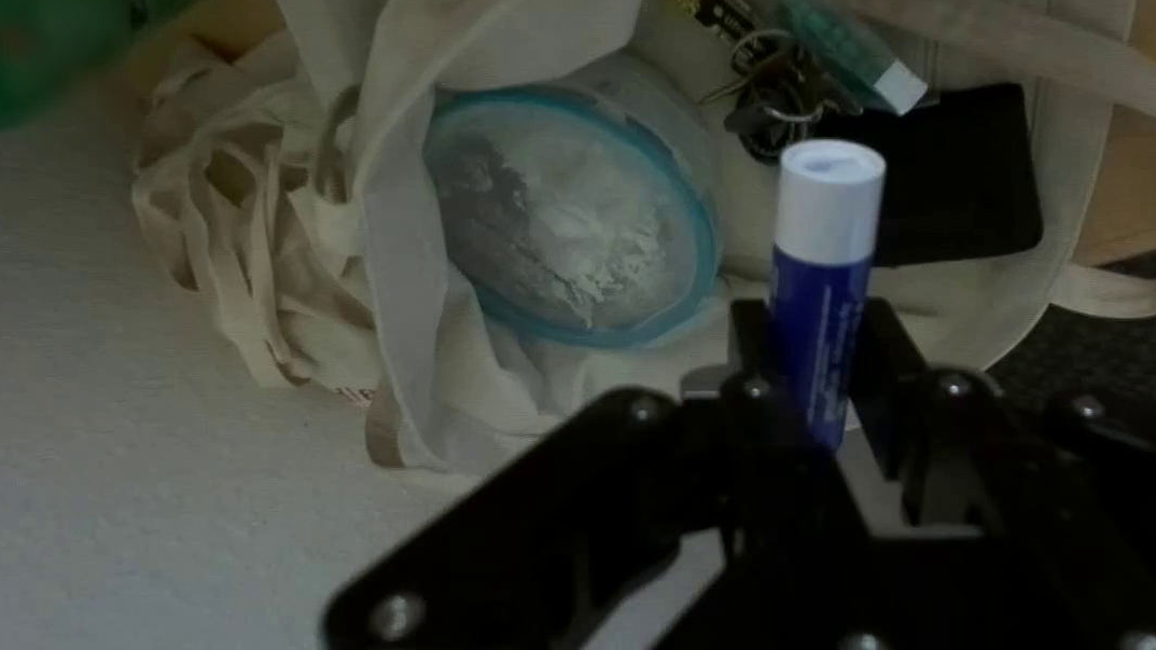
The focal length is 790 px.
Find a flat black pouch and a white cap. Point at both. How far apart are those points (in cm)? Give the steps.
Flat black pouch: at (965, 182), depth: about 36.7 cm
White cap: at (830, 208), depth: about 13.8 cm
Difference in the image plane: about 11.4 cm
Depth difference = 36.7 - 13.8 = 22.9 cm
Distance = sqrt(difference in the image plane^2 + depth difference^2) = sqrt(11.4^2 + 22.9^2) = 25.6 cm
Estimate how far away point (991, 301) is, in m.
0.428
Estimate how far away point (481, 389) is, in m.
0.407
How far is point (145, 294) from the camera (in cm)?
50.0
